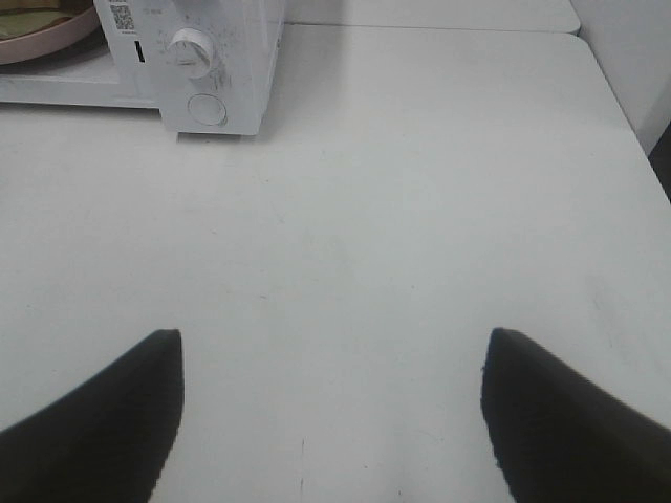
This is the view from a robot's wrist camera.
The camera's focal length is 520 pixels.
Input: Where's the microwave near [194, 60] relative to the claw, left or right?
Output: left
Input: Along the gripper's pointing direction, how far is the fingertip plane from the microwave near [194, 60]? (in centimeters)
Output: 36.1 centimeters
